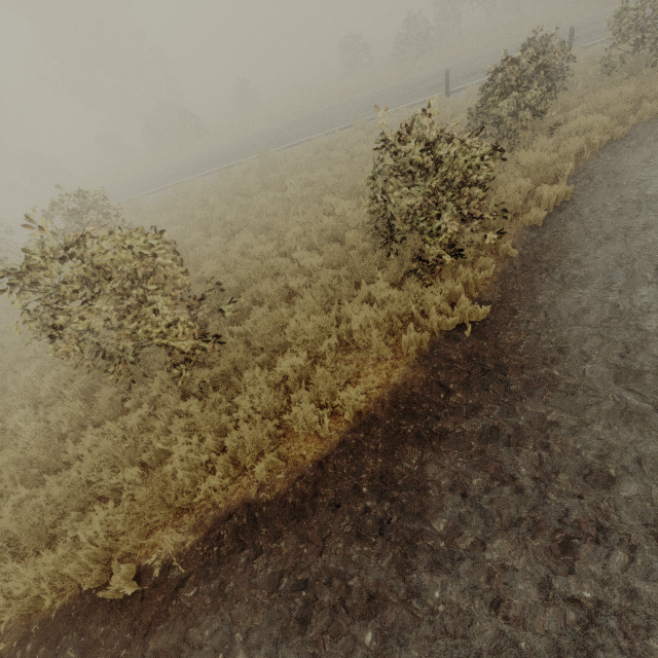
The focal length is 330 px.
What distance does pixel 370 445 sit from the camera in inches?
162

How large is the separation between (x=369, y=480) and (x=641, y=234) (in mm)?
6080

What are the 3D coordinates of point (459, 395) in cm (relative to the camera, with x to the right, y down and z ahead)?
(169, 86, 428)

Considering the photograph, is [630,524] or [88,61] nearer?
[630,524]

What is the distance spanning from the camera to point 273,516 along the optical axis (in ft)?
12.5

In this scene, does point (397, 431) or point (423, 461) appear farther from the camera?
point (397, 431)

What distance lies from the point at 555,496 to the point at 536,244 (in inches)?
179

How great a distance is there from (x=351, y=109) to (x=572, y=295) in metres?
17.7

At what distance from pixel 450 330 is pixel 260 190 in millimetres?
9643

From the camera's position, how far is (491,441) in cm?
377

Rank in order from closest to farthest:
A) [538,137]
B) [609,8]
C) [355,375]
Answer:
[355,375] < [538,137] < [609,8]

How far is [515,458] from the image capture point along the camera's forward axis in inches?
141

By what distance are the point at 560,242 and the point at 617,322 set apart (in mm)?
2104

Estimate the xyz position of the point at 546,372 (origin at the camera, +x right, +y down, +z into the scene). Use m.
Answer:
(2.77, 0.56, 4.19)

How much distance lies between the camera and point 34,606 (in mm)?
3678

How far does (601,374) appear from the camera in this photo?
399 centimetres

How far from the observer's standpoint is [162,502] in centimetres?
396

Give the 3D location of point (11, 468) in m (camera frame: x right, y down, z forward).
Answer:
(-4.64, 2.04, 4.81)

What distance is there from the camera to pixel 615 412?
3641mm

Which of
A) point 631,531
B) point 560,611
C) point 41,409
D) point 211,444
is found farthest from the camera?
point 41,409

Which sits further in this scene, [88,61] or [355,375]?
[88,61]

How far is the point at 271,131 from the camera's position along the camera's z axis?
20234mm
